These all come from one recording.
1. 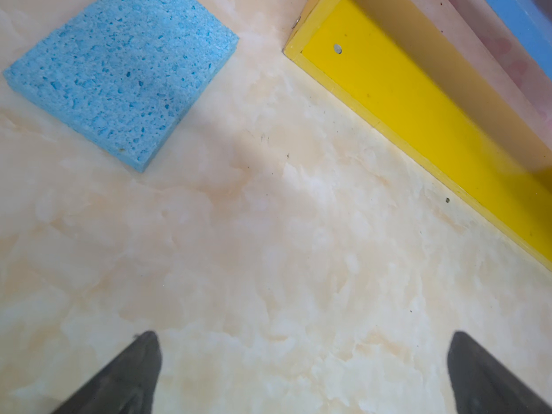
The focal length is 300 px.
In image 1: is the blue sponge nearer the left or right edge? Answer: left
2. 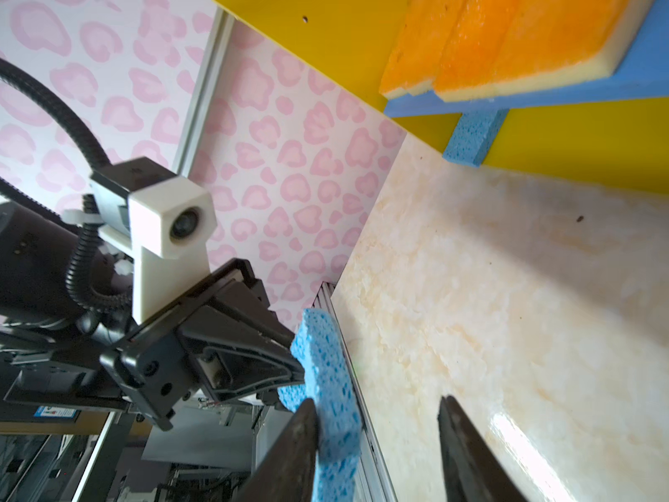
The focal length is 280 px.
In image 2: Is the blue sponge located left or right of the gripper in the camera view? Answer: right
